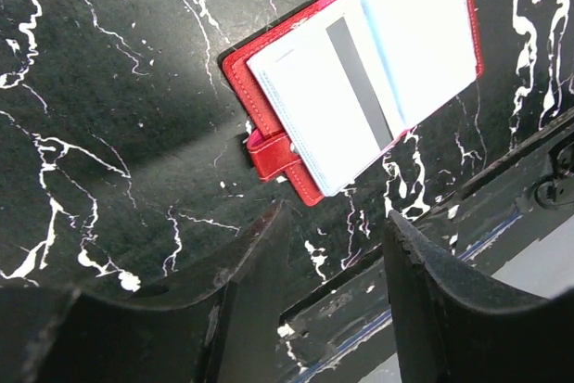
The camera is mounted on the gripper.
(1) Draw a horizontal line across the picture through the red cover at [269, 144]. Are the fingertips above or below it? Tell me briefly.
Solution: The fingertips appear below the red cover at [269, 144] in the picture.
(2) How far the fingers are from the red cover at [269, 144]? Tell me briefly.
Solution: The red cover at [269, 144] lies roughly 3.0 inches from the fingertips.
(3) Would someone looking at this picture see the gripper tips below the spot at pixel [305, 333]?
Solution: No.
